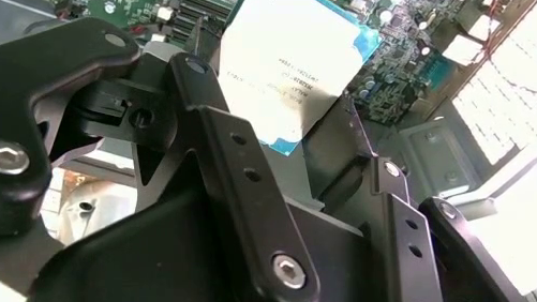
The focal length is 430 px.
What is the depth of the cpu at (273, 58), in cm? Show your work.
Physical size ≈ 4.3 cm
Edges: (225, 29), (337, 97)
Apparent size = sqrt((337 - 225)^2 + (97 - 29)^2) = 131 px
Depth = focal length * physical size / apparent size = 430 * 4.3 / 131 = 14.1 cm
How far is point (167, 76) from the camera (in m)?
0.101
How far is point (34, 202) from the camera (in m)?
0.060
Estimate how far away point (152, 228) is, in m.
0.064
